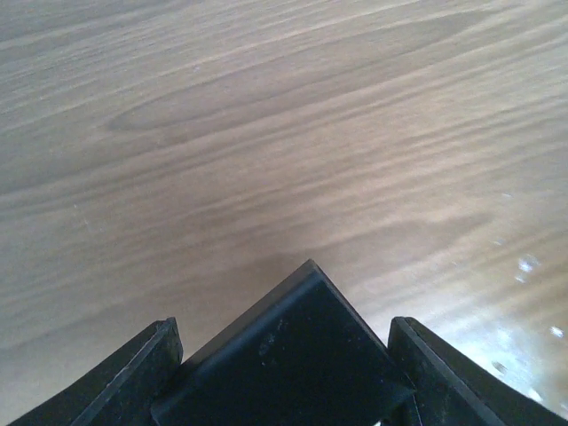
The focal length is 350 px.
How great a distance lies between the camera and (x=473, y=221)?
5.39 inches

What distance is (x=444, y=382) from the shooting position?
63 millimetres

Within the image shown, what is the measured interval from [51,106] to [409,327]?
14.6cm

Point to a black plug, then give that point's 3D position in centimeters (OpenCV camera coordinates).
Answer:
(293, 368), at (0.2, 3.2, 7.3)

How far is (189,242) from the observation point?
13.2cm

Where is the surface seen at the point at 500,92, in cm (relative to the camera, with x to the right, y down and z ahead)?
(8.8, -5.0, 13.9)

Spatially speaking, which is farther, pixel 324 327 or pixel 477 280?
pixel 477 280

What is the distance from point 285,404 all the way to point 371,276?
0.236ft

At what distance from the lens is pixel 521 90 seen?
14.0cm

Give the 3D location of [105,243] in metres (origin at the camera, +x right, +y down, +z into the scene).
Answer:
(-0.067, 0.010, 0.131)

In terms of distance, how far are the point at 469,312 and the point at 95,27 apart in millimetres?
184

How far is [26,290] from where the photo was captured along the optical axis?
12.9 centimetres

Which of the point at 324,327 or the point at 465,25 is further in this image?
the point at 465,25

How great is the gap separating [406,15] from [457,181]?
0.070 m

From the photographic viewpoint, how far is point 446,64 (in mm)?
139

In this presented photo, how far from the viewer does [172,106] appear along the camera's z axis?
13.4 centimetres

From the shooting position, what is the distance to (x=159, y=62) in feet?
0.441
